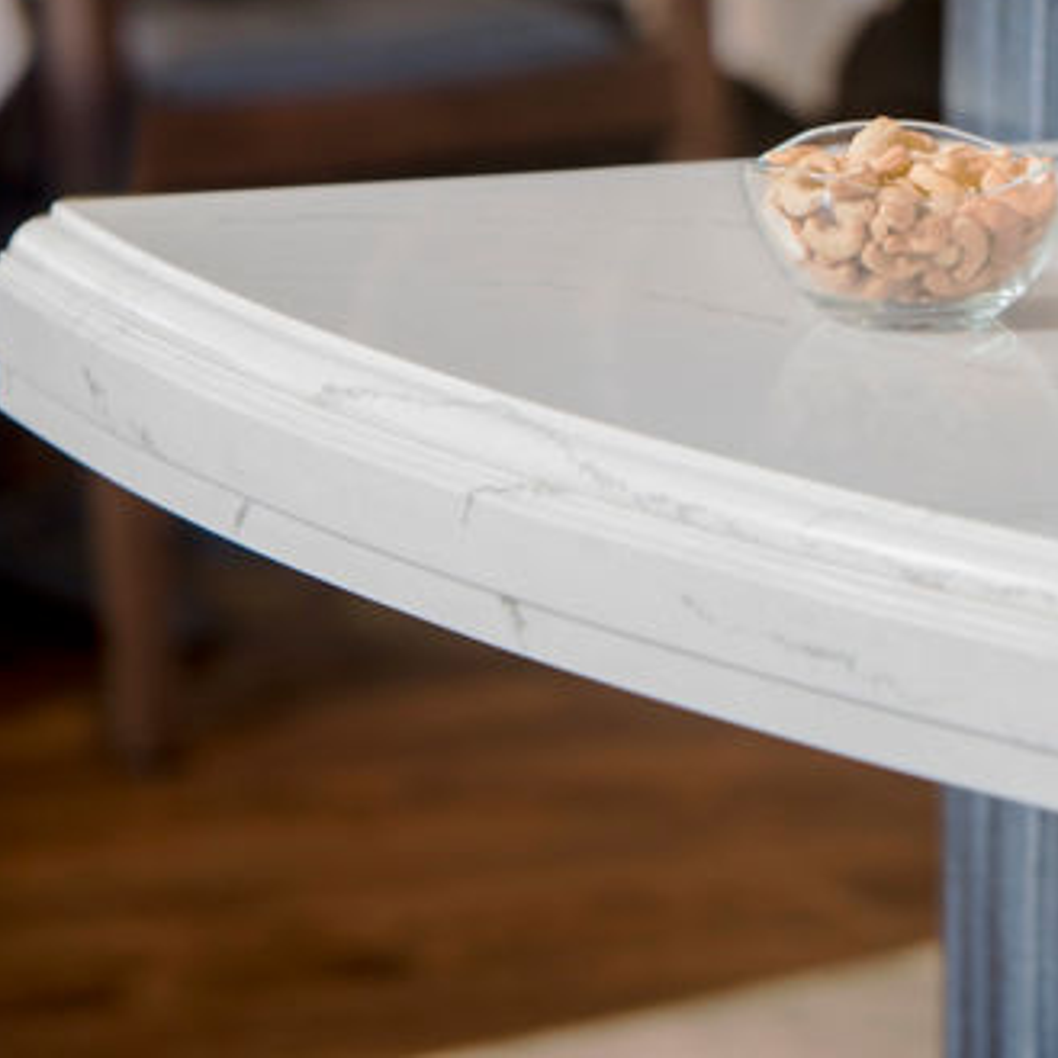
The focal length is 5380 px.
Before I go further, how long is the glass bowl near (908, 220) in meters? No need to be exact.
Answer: 0.1 meters.
